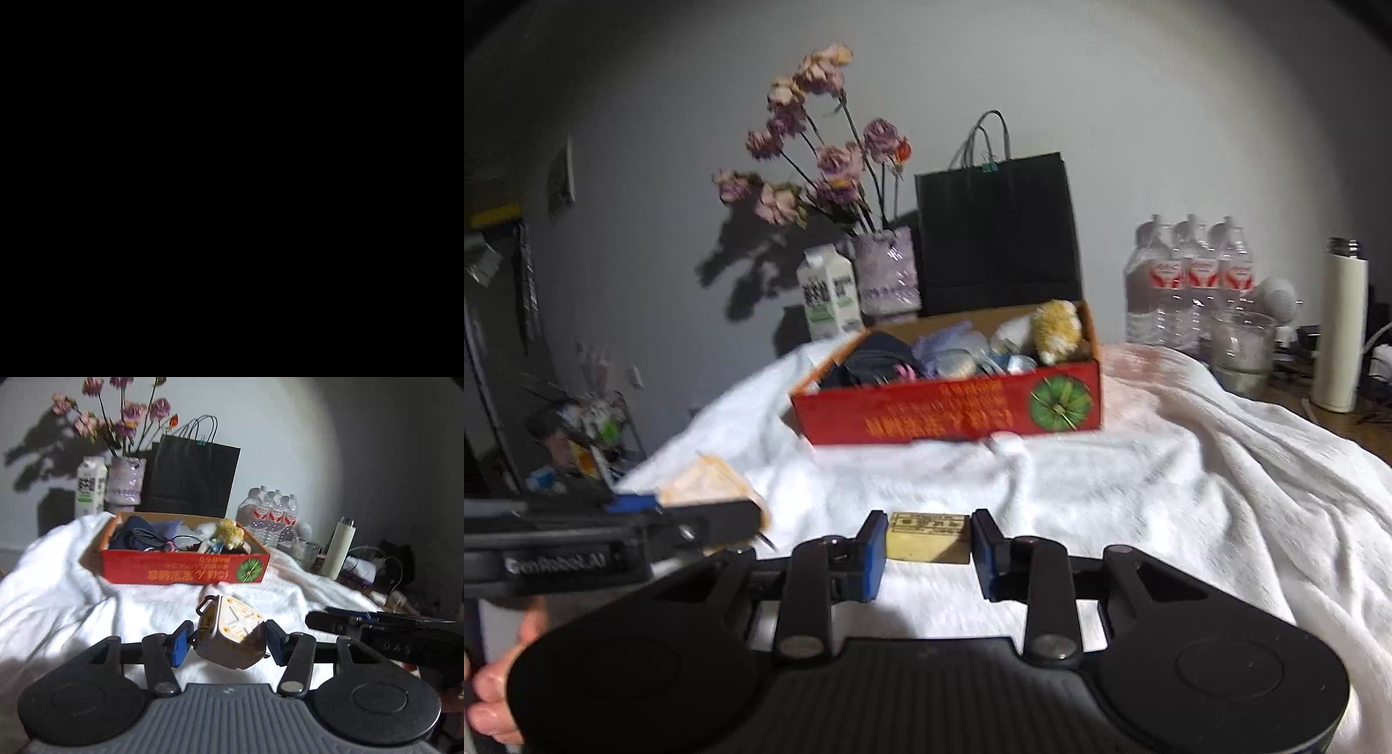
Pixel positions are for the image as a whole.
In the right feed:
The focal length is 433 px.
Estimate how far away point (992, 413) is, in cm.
40.7
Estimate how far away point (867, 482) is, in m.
0.365
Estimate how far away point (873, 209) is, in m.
0.726
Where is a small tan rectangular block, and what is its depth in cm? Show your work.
Pixel: (927, 537)
Edges: (927, 563), (929, 513)
Apparent size = √((929 - 927)² + (563 - 513)²) = 50 px
Actual size ≈ 1.6 cm
Depth = focal length × actual size / apparent size = 433 × 1.6 / 50 = 13.9 cm
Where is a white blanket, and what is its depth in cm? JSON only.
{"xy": [1131, 493], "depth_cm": 29.2}
